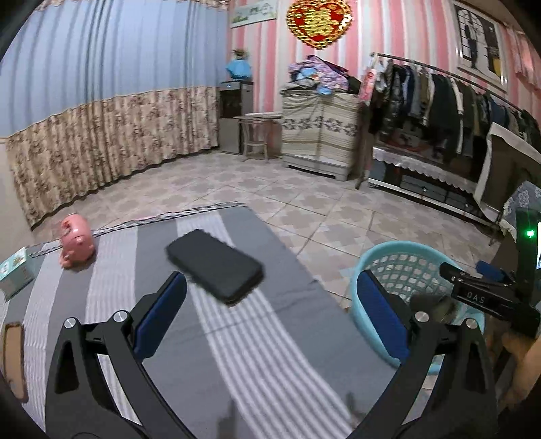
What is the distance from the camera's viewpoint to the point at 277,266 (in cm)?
30.9

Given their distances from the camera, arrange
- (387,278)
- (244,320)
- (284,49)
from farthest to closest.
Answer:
(284,49)
(387,278)
(244,320)

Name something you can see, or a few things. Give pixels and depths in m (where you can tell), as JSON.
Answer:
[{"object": "black case", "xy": [214, 265], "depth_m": 0.283}, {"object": "striped grey tablecloth", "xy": [236, 354], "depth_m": 0.185}, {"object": "teal box", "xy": [15, 272]}, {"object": "pink piggy bank", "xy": [76, 241]}]

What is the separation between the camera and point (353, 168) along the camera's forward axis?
6.827 ft

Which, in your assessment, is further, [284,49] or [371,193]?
[284,49]

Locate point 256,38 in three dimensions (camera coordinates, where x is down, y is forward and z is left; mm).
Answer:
(-2421, 2106, 186)

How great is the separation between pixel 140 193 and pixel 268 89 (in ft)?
6.663

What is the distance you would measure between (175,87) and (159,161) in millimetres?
980

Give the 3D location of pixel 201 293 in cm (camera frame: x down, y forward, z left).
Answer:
(10.6, 25.6, 9.2)

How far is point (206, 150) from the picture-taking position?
115.79 inches

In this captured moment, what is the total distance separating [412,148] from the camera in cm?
177.1

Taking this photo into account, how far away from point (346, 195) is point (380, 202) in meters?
0.318

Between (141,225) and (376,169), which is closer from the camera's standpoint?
(141,225)

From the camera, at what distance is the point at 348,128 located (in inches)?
68.03

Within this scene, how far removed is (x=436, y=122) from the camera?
3.894ft

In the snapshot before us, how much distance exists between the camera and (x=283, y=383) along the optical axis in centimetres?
15.6

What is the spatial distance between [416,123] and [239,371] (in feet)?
6.475

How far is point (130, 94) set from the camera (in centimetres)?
162.5
